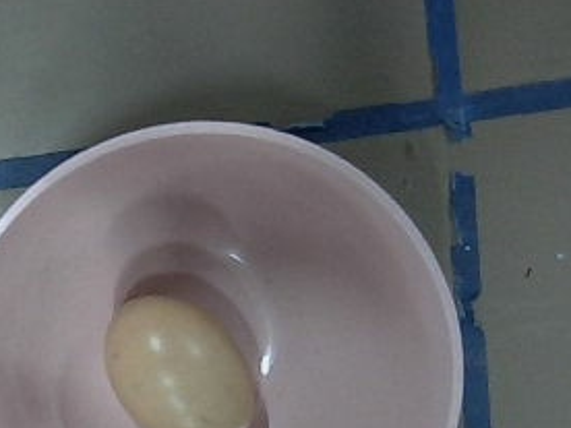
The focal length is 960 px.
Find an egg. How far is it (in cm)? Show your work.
Position in the image: (178, 373)
Edges: (124, 408), (231, 341)
Apparent size = sqrt((231 - 124)^2 + (408 - 341)^2) = 126 px
Real size: about 4.1 cm
Depth = focal length * real size / apparent size = 960 * 4.1 / 126 = 31.2 cm
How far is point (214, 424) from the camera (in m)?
0.309
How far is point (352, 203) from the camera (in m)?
0.273
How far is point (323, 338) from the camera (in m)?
0.324
